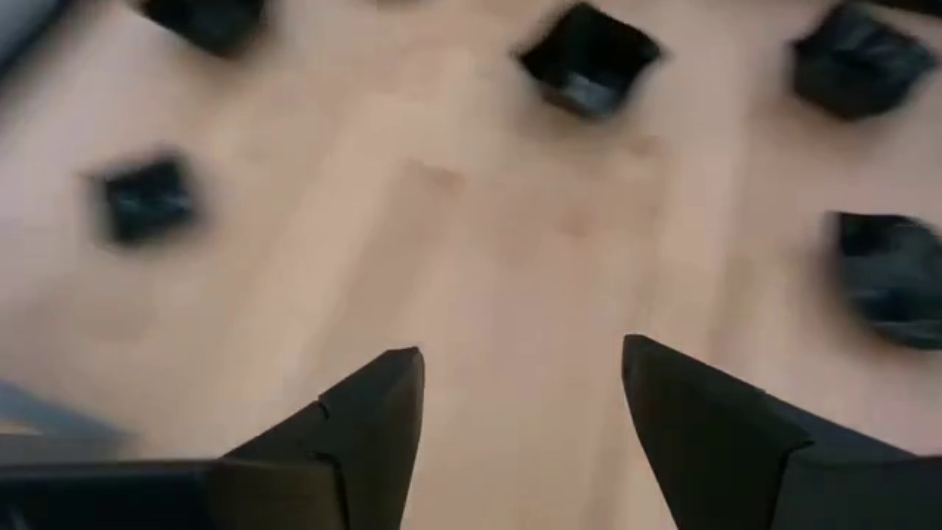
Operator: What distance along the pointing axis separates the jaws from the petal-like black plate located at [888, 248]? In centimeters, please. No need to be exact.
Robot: 19 centimeters
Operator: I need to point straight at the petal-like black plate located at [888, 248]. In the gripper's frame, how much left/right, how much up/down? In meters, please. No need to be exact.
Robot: right by 0.25 meters / down by 0.03 meters
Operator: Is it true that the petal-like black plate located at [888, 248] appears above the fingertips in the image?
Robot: yes
